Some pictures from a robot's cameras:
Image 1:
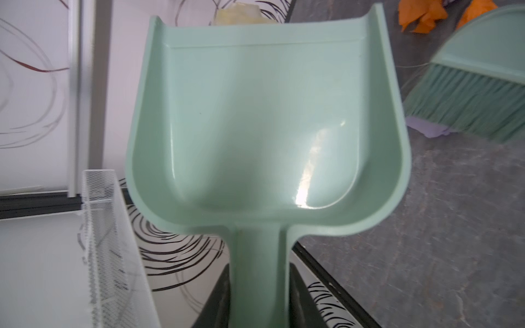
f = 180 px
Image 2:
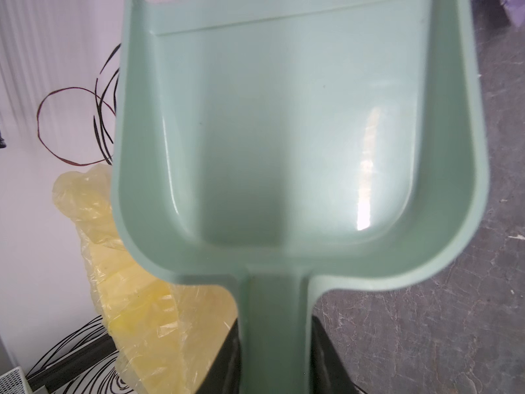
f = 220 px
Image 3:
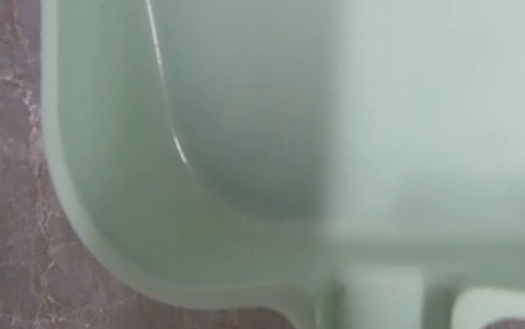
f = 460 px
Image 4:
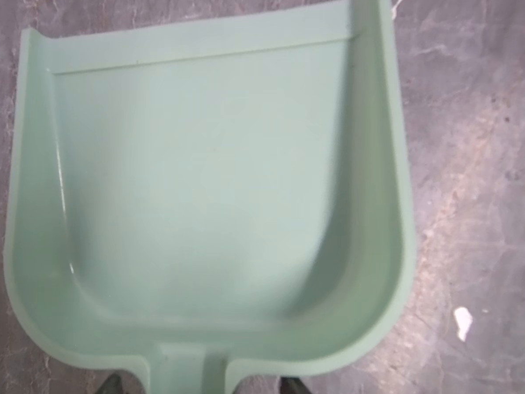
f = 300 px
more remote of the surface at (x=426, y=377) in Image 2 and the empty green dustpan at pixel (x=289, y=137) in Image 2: The surface at (x=426, y=377) in Image 2.
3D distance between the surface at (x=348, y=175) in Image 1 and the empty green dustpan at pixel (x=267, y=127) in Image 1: 5.7 cm.
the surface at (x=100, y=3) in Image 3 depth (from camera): 11.7 cm.
